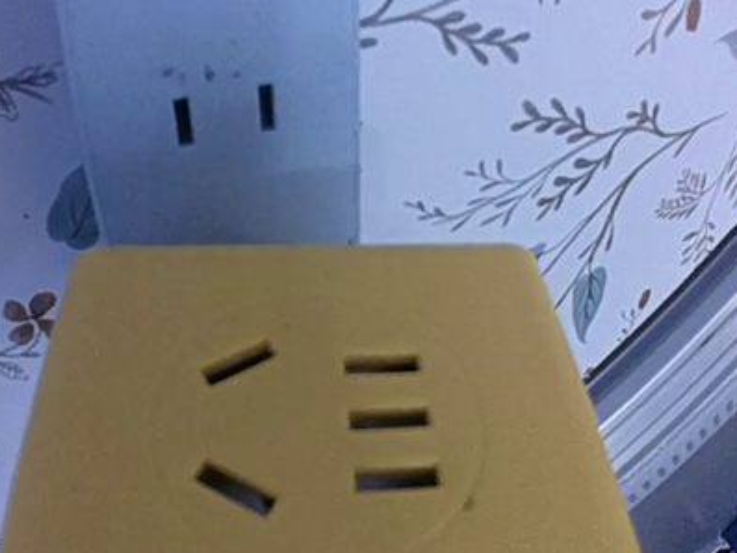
**Which of these two is further from the camera: the surface at (121, 333), the surface at (570, 284)?**
the surface at (570, 284)

**What's the as-the-crow-flies distance from the surface at (15, 212) to the surface at (182, 62)?**
5.5 cm

**In this photo, does the surface at (351, 238) lie less than 6.7 cm from the point the shot was taken from? Yes or no?**
no

**Depth check: which is nearer the camera, the surface at (15, 212) or the surface at (182, 62)?**
the surface at (182, 62)

**From the camera's point of view, is the surface at (728, 177) or the surface at (28, 297) farther away?**
the surface at (728, 177)

**how far the surface at (28, 297) from the surface at (351, 238)**
7.1 cm

**Give me the direct distance from the surface at (570, 284) to the surface at (728, 177).**
7.6 cm

